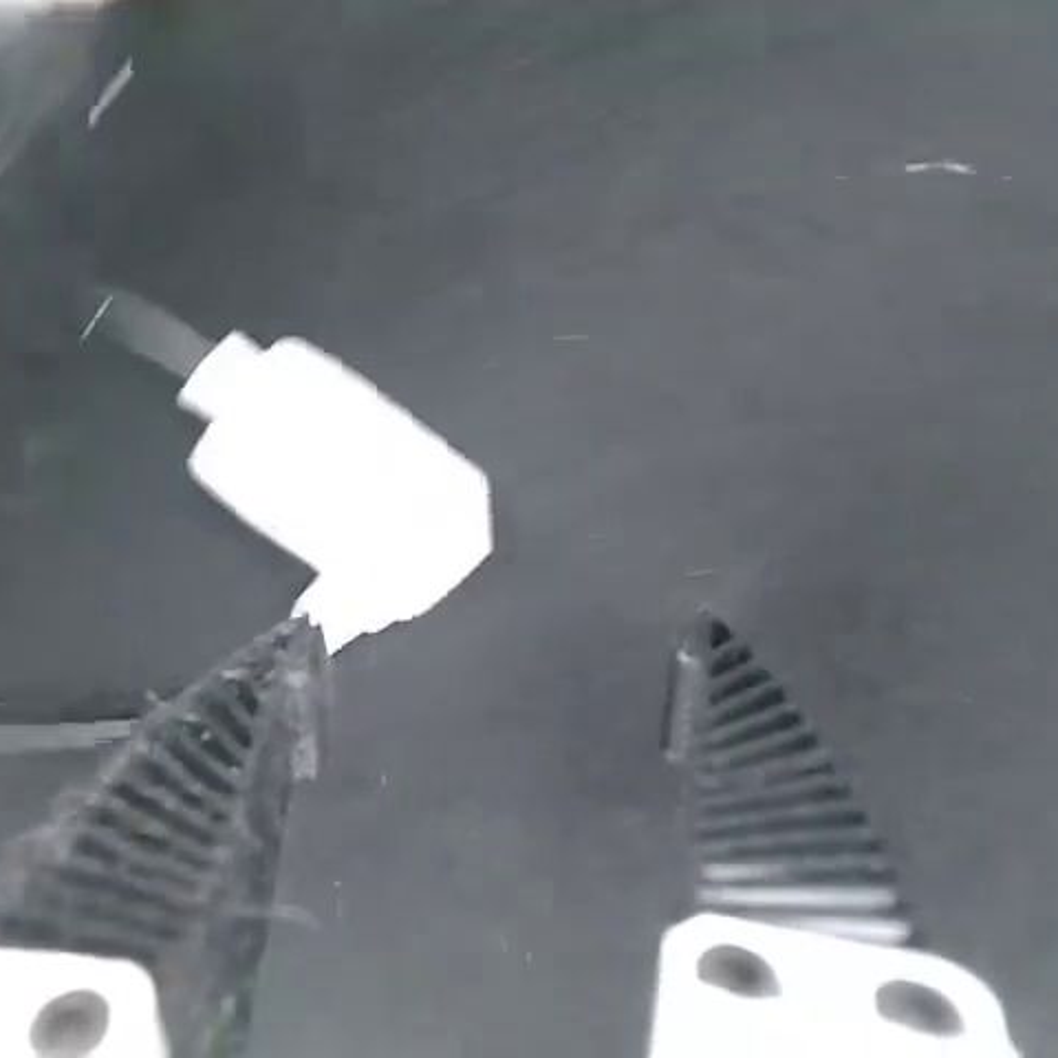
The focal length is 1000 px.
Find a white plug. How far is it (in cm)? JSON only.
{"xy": [349, 488], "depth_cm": 19.0}
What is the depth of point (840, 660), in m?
0.215
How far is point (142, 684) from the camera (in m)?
0.208
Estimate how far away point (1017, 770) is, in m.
0.230
